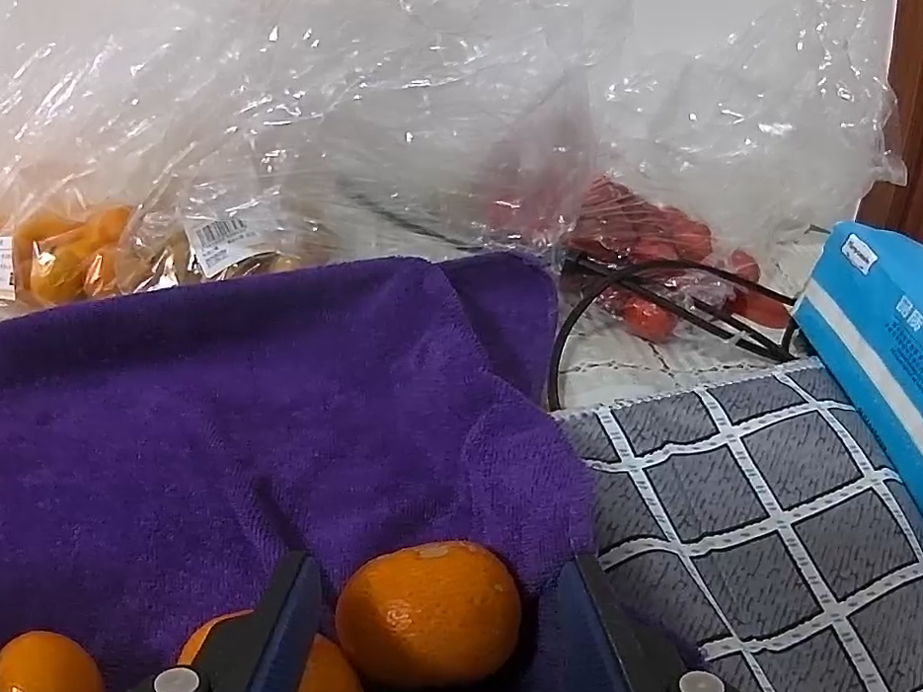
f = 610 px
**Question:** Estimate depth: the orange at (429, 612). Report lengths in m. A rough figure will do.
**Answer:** About 0.12 m.

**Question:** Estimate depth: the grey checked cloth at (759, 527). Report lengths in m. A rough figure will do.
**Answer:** About 0.18 m.

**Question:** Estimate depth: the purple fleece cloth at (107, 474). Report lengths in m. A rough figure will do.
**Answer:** About 0.19 m.

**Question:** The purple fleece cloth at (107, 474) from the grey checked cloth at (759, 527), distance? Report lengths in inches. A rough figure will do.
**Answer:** Looks like 9 in.

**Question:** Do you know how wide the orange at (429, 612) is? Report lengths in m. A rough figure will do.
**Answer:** Approximately 0.04 m.

